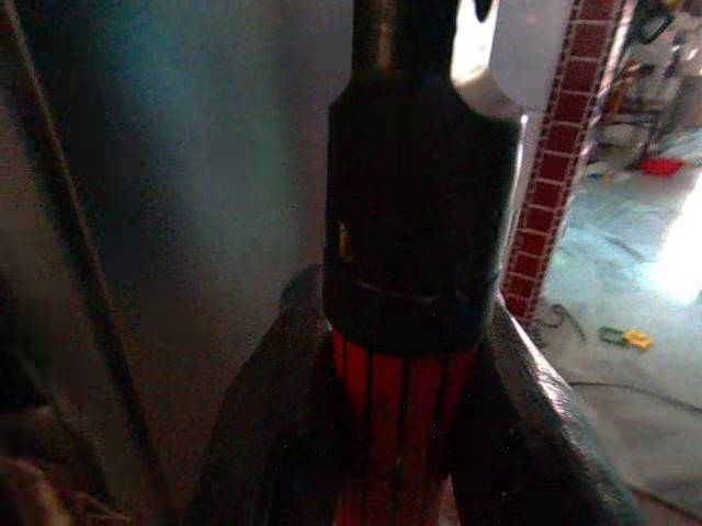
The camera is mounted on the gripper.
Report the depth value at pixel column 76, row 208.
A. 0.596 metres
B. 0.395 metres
B
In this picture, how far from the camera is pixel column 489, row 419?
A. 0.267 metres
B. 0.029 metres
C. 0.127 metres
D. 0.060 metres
D
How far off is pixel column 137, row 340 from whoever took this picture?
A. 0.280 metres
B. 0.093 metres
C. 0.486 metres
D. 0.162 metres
C
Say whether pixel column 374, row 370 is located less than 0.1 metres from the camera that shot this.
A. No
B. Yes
B
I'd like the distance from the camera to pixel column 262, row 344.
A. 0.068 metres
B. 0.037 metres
A
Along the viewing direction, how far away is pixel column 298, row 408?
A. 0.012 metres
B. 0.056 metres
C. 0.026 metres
B
